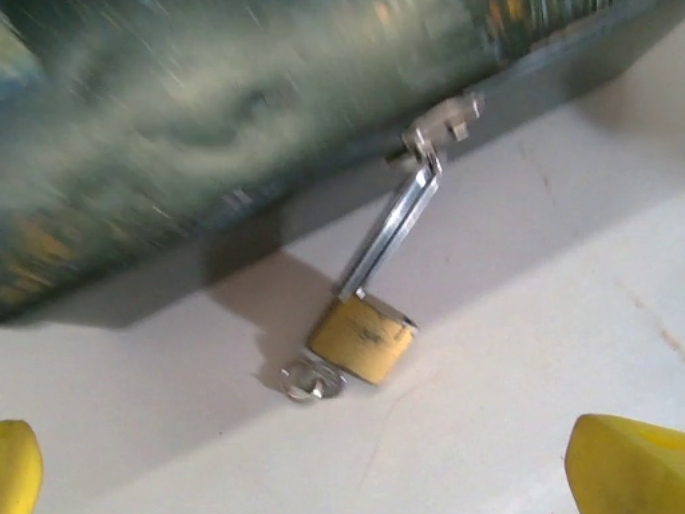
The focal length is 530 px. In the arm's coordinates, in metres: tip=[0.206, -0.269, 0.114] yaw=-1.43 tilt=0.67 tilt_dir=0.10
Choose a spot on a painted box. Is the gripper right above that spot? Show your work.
Painted box: at (200, 78)
Spot straight below the gripper: (292, 405)
Gap right in the image ≈ -0.021 m
Gap up in the image ≈ 0.080 m
Image right, in the arm's axes = (cos(yaw), sin(yaw)) = (cos(-1.43), sin(-1.43)) = (0.140, -0.990)
Image up, in the arm's axes = (-sin(yaw), cos(yaw)) = (0.990, 0.140)
Move = gap right × image right + gap up × image up = -0.021 × (0.140, -0.990) + 0.080 × (0.990, 0.140) = (0.076, 0.032) m
New position = tip + move = (0.206, -0.269) + (0.076, 0.032) = (0.282, -0.237) m
Distance to move = √(0.076² + 0.032²) = 0.082 m
Lined up (within 0.02 m)? 0.082 ≥ 0.02, so no
